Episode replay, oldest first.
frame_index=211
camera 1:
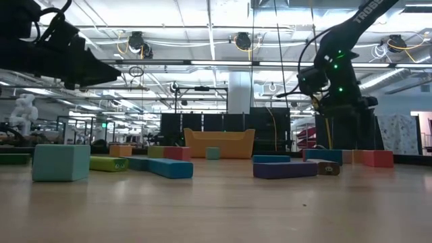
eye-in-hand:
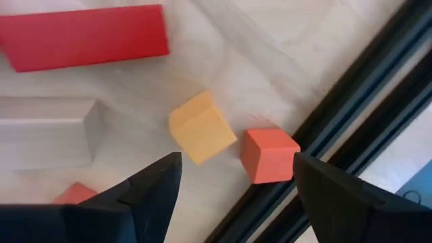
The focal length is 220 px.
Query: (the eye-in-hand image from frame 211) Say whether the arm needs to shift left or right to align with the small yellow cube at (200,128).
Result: For alignment with the small yellow cube at (200,128), the direction of travel is left.
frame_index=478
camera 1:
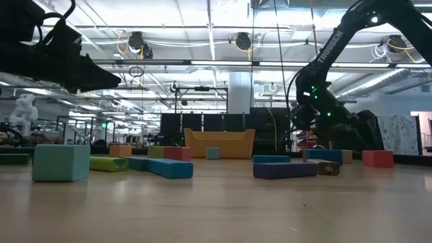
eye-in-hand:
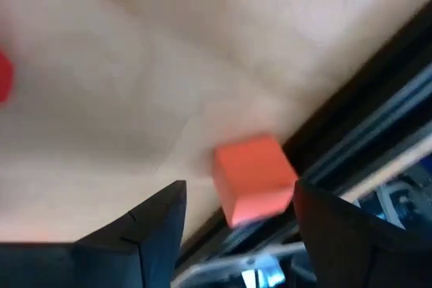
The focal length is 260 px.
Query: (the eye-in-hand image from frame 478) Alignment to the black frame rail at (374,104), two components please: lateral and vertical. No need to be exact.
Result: Getting the TCP in line with the black frame rail at (374,104) takes 2 inches to the right and 1 inch up.
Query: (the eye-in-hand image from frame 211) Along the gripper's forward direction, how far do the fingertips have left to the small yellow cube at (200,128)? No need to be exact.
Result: Counting only the direction the gripper points, the small yellow cube at (200,128) is ahead of the jaw tips by 1 inch.
